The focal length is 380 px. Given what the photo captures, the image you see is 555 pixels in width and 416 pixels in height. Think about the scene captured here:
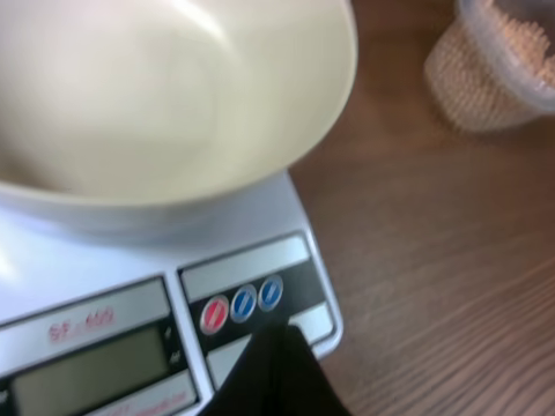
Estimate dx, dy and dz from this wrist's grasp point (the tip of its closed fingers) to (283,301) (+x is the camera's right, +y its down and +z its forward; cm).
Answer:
(0.2, 1.1, 8.5)

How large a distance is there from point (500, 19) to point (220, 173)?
0.30 metres

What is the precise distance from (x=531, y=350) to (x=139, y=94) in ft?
0.96

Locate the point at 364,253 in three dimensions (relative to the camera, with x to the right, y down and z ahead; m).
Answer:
(0.054, 0.028, 0.231)

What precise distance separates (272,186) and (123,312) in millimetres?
92

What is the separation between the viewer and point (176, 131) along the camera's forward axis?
169 mm

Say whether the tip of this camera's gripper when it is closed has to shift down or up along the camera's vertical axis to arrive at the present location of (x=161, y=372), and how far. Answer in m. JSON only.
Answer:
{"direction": "down", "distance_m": 0.032}

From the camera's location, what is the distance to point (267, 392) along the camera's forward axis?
67mm

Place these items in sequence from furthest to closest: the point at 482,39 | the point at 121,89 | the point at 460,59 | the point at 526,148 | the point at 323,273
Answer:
the point at 526,148 → the point at 460,59 → the point at 482,39 → the point at 323,273 → the point at 121,89

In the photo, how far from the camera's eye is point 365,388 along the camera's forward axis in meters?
0.20

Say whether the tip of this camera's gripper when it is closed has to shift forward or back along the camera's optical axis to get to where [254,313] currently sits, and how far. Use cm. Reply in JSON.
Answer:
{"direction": "forward", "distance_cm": 7.8}

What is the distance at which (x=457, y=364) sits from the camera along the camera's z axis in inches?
8.91

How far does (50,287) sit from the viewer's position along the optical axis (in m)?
0.14

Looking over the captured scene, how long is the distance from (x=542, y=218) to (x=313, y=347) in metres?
0.26

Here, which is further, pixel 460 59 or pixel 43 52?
pixel 460 59

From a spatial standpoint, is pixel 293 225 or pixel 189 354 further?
pixel 293 225

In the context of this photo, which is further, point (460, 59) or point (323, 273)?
point (460, 59)

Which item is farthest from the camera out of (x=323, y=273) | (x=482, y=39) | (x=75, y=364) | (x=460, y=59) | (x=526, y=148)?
(x=526, y=148)

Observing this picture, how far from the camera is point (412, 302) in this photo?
0.758 feet

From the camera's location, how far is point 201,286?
6.54 inches

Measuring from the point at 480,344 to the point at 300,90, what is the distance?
20.2cm

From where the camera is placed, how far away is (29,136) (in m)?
0.14

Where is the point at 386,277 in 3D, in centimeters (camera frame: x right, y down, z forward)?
(6.8, 4.3, 23.0)

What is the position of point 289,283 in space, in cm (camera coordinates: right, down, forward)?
(0.6, 3.7, 18.4)

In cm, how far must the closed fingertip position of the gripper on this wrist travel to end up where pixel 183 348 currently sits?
7.7

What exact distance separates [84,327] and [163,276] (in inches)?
1.35

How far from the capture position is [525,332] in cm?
25.8
